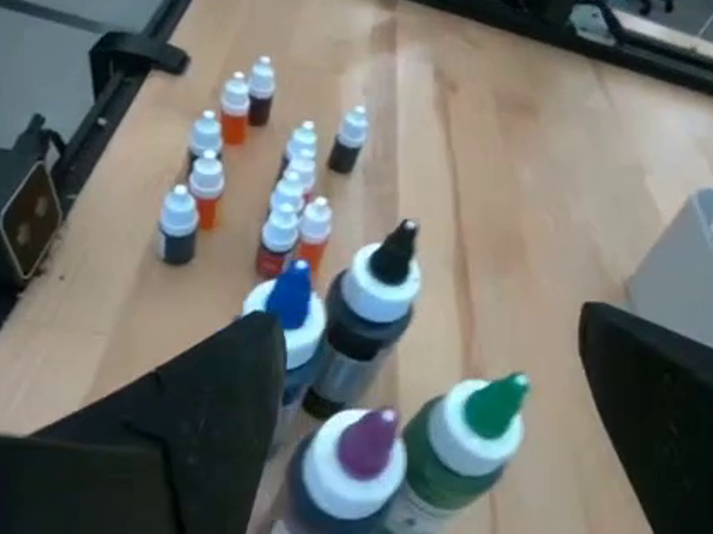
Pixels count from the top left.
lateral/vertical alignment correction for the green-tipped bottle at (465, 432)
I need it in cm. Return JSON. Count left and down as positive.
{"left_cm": -1.6, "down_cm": 6.5}

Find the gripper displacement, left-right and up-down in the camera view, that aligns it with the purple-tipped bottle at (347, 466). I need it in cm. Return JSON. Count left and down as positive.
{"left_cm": 2.0, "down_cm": 5.9}

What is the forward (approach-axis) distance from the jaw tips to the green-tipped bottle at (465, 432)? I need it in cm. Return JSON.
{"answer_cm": 4.4}

